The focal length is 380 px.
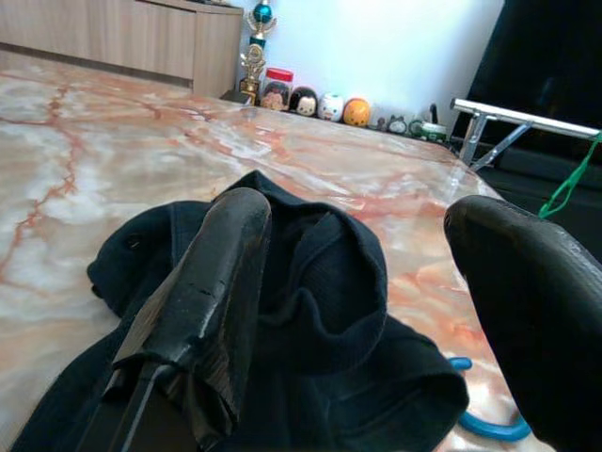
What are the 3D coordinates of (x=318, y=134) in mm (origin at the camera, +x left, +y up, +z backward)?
(-31, 169, -715)

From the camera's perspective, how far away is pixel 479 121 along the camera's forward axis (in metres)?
0.73

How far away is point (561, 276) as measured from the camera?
0.210ft

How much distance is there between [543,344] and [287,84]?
1320mm

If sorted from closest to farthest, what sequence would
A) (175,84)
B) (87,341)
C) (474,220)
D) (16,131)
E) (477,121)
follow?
(474,220) → (87,341) → (16,131) → (477,121) → (175,84)

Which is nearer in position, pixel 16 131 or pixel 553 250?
pixel 553 250

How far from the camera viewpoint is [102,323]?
221mm

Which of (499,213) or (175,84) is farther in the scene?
(175,84)

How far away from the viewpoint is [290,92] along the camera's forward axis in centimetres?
134.3

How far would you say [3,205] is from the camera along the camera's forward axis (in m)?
0.30

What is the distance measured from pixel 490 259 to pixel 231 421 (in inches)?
2.41

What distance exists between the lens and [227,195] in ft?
0.30

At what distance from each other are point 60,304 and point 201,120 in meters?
0.46

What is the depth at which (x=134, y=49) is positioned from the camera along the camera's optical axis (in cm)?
88.6

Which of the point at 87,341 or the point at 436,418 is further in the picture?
the point at 87,341

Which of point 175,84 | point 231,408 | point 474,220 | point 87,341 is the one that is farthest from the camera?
point 175,84

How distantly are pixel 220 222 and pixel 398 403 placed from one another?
14.6 centimetres

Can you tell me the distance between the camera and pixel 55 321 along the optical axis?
21.5 cm

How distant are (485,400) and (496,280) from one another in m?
0.19

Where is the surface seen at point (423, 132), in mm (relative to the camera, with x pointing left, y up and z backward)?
(-435, 327, -1354)

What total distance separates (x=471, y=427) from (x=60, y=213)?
328 mm

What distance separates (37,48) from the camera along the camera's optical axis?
89.3cm

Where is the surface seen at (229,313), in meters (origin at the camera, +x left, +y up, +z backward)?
(0.012, -0.015, -0.063)
